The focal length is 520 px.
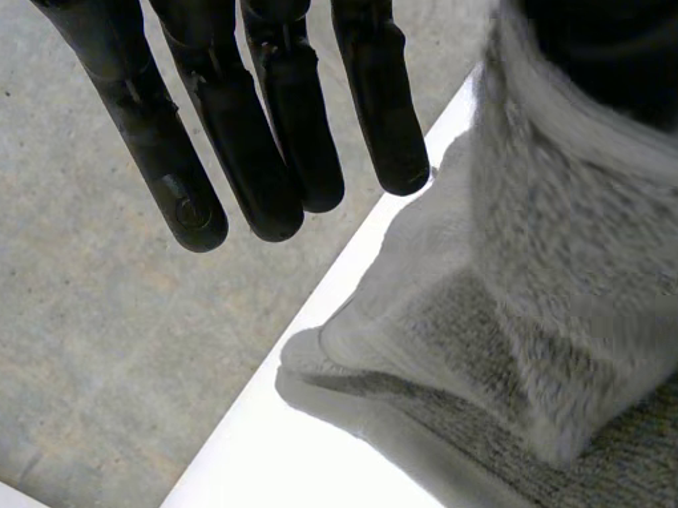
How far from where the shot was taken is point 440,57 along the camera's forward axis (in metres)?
0.637

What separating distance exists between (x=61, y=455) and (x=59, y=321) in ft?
0.469

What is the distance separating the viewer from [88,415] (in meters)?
0.561

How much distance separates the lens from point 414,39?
2.062ft

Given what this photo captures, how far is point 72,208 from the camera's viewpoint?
1.808 ft

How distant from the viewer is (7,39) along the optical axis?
0.532 meters

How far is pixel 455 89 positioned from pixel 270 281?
326 mm

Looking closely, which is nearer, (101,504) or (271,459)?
(271,459)

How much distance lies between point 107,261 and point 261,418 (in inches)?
9.59

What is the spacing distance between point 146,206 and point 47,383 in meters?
0.211

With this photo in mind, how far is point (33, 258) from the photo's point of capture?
544 mm

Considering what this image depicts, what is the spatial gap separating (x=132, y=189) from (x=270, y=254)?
16.2 cm

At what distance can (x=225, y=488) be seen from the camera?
428 mm

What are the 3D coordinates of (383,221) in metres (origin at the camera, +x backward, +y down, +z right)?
(-0.550, -0.034, 0.047)

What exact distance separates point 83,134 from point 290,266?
10.14 inches

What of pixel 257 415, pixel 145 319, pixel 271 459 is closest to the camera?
pixel 271 459

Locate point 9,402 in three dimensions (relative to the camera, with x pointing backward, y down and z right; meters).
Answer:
(-0.544, 0.153, -0.338)

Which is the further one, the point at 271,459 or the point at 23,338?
the point at 23,338

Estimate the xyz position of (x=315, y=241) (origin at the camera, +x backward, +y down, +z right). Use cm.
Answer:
(-60.9, -1.5, -2.7)

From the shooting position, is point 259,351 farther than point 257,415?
Yes

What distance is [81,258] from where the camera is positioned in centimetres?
55.5

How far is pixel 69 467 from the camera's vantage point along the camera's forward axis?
559 mm

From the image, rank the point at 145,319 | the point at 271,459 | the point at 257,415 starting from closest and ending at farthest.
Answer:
the point at 271,459, the point at 257,415, the point at 145,319
